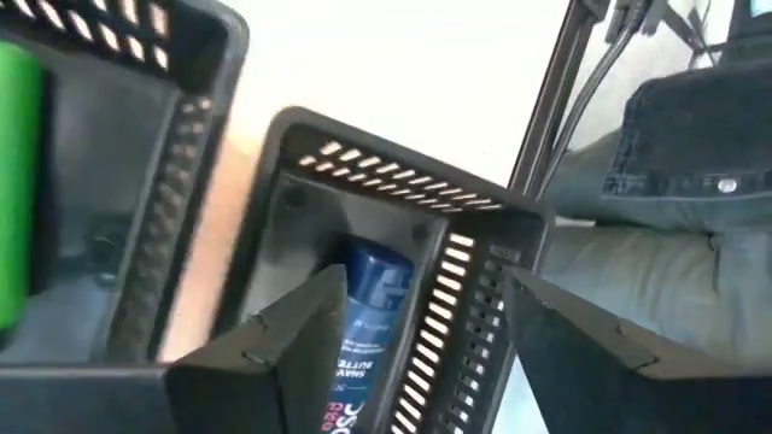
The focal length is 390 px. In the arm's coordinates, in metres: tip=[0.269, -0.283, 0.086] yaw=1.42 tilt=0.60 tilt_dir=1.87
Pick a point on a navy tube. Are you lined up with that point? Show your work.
Navy tube: at (367, 326)
Where the gripper would land if it went straight down: (351, 260)
Gap right in the picture ≈ 0.007 m
Gap up in the picture ≈ -0.027 m
Picture right, in the arm's axes = (cos(yaw), sin(yaw)) = (cos(1.42), sin(1.42)) = (0.150, 0.989)
Picture up, in the arm's axes = (-sin(yaw), cos(yaw)) = (-0.989, 0.150)
Move = gap right · picture right + gap up · picture up = 0.007 · (0.150, 0.989) + (-0.027) · (-0.989, 0.150) = (0.028, 0.003) m
Target = tip + move = (0.269, -0.283) + (0.028, 0.003) = (0.297, -0.280) m
Length of the move = √(0.028² + 0.003²) = 0.028 m
Lined up (within 0.02 m)? 0.028 ≥ 0.02, so no
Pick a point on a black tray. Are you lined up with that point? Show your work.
Black tray: at (398, 192)
Where the gripper would land if it went straight down: (351, 260)
Gap right in the picture ≈ 0.022 m
Gap up in the picture ≈ 0.026 m
Picture right, in the arm's axes = (cos(yaw), sin(yaw)) = (cos(1.42), sin(1.42)) = (0.150, 0.989)
Picture up, in the arm's axes = (-sin(yaw), cos(yaw)) = (-0.989, 0.150)
Move = gap right · picture right + gap up · picture up = 0.022 · (0.150, 0.989) + 0.026 · (-0.989, 0.150) = (-0.022, 0.026) m
Target = tip + move = (0.269, -0.283) + (-0.022, 0.026) = (0.247, -0.257) m
Length of the move = √((-0.022)² + 0.026²) = 0.034 m
Lined up (within 0.02 m)? 0.034 ≥ 0.02, so no
